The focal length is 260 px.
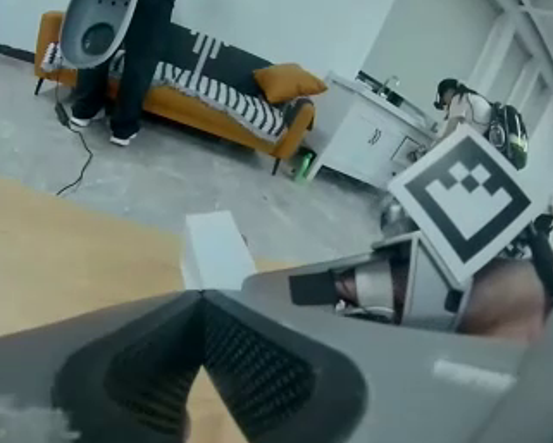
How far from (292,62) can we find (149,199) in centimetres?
158.4

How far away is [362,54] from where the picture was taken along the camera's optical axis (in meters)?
1.941

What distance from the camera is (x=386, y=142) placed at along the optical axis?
2.011 meters

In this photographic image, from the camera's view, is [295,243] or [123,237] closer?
[123,237]

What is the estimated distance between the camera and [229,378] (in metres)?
0.094

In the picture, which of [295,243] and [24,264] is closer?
[24,264]

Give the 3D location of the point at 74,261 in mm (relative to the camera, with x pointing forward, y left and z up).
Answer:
(221, 202, -52)

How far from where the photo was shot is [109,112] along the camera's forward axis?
1242 mm

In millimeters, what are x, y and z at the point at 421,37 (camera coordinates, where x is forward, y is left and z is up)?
(2081, -1487, 1599)

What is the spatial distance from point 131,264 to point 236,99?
136.7 cm

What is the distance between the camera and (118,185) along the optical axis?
92.2cm

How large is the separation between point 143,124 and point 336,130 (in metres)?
1.330

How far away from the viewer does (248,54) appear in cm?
167.8

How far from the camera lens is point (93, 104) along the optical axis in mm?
1027

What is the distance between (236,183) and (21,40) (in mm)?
2086

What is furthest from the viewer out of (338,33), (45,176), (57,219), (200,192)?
(338,33)

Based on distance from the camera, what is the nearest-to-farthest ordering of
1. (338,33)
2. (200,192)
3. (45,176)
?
(45,176)
(200,192)
(338,33)

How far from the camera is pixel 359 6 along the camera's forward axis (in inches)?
65.67

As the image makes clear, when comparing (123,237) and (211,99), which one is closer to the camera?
(123,237)

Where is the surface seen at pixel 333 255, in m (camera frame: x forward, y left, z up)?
(1.392, -0.286, -0.174)

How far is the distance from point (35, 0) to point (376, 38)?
9.375ft

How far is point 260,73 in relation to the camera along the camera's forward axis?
65.19 inches

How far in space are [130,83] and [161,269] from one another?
1104 millimetres
